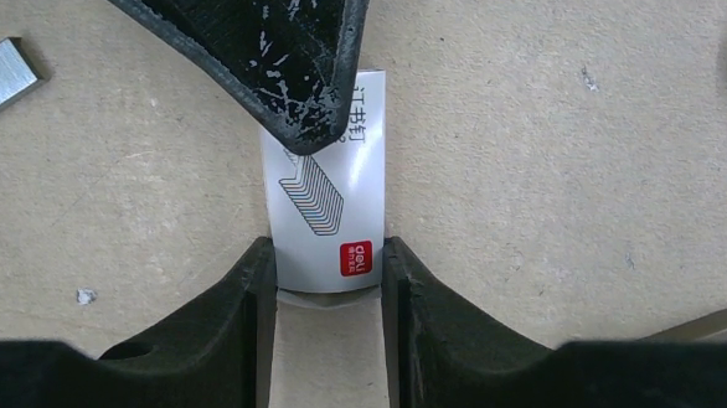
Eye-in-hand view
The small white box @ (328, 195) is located 2.3 cm from the end effector's fingertips.
